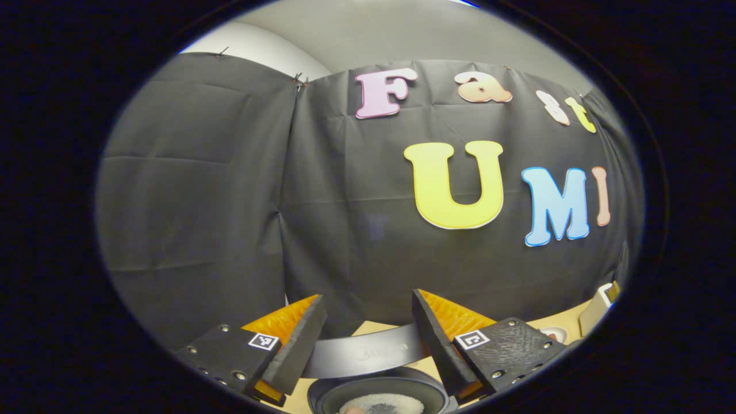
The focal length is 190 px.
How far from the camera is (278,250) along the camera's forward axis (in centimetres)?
65.6

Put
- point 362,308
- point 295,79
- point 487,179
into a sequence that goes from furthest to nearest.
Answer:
point 295,79
point 362,308
point 487,179

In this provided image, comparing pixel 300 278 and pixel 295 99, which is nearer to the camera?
pixel 300 278

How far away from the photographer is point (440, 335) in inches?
2.89

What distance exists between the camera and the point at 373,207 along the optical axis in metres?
0.639

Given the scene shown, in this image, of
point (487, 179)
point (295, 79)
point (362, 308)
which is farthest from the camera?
point (295, 79)

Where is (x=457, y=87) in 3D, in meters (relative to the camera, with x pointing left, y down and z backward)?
(-0.394, -0.620, -0.558)

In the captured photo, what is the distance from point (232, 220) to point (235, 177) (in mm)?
179

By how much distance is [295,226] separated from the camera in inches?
27.03

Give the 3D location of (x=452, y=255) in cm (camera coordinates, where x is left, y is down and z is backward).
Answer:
(-28.1, 17.0, -55.7)

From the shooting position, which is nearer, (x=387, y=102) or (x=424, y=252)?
(x=424, y=252)

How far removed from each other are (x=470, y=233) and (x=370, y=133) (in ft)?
1.843

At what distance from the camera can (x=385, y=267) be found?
24.20 inches

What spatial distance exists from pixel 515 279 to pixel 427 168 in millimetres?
581

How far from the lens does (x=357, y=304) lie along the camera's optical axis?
24.86 inches

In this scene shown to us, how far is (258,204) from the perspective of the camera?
2.008ft

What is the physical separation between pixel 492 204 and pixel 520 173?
0.605 ft

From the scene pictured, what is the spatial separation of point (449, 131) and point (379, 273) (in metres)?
0.651

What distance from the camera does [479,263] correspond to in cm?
52.6

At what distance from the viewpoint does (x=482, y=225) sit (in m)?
0.530

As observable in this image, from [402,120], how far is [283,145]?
533mm

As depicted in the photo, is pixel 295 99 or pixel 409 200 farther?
pixel 295 99

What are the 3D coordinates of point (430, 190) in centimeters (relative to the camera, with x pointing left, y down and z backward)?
(-20.9, -8.1, -59.2)
